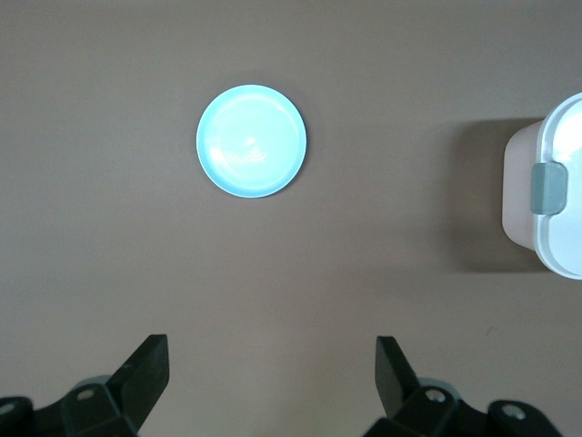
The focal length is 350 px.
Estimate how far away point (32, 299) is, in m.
0.658
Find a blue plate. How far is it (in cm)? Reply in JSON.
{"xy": [253, 141], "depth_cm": 59.9}
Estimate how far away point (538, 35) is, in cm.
55.9
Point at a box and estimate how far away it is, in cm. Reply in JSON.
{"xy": [556, 188], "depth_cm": 43.3}
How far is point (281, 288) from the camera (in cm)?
62.8
